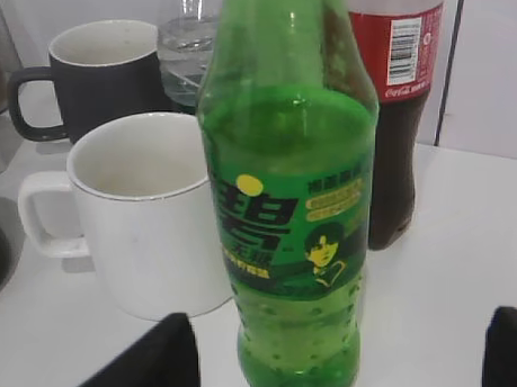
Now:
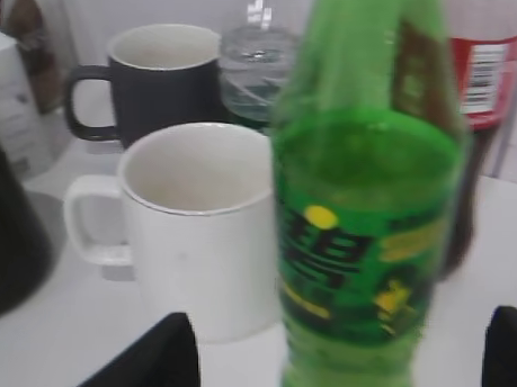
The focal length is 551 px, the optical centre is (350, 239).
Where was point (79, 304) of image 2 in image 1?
[42, 296]
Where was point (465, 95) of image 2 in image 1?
[390, 67]
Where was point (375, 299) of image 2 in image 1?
[307, 256]
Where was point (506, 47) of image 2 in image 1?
[423, 20]
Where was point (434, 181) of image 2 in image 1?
[347, 145]
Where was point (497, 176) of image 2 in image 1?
[437, 144]
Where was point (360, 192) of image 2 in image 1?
[282, 160]
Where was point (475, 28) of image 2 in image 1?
[396, 4]
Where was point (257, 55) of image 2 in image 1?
[195, 44]
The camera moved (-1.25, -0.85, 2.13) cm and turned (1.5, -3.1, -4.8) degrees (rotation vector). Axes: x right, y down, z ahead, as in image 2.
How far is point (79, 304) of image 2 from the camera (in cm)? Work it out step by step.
Same point in image 1: (42, 296)
Lens distortion: small
With the camera's turn undone = (42, 296) rotated by (-1.5, 3.1, 4.8) degrees = (75, 285)
Disparity in y = 285 − 304 = -19 px
Pixels from centre = 285 − 239 = 46 px
Depth = (focal length × move down − pixels from centre × move ahead) / disparity = (551 × (-0.85) − 46 × 2.13) / (-19) = (-468.35 − 97.98) / (-19) = -566.33 / (-19) = 29.8 cm
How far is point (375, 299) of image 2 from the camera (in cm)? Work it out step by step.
Same point in image 1: (307, 256)
Lens distortion: small
With the camera's turn undone = (307, 256) rotated by (-1.5, 3.1, 4.8) degrees = (335, 268)
Disparity in x = 335 − 375 = -40 px
Pixels from centre = 335 − 350 = -15 px
Depth = (focal length × move right − pixels from centre × move ahead) / disparity = (551 × (-1.25) − (-15) × 2.13) / (-40) = (-688.75 − (-31.95)) / (-40) = -656.8 / (-40) = 16.4 cm
